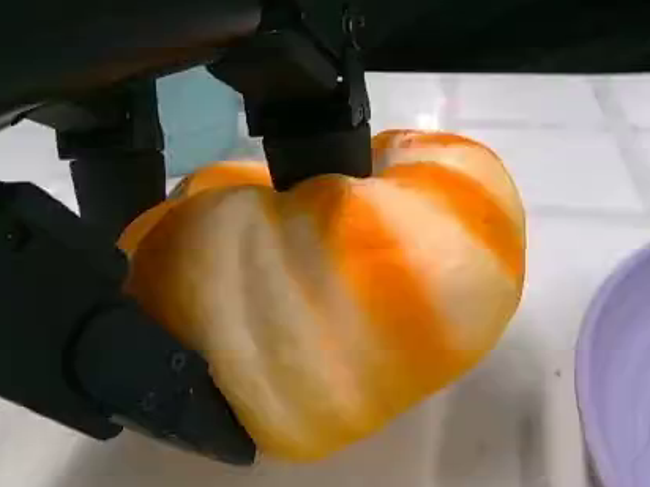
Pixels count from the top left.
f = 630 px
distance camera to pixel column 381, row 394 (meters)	0.124
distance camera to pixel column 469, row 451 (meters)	0.169
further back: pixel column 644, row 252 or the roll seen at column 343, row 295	pixel column 644, row 252
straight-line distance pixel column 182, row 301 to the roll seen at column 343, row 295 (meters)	0.030
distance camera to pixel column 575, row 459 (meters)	0.166
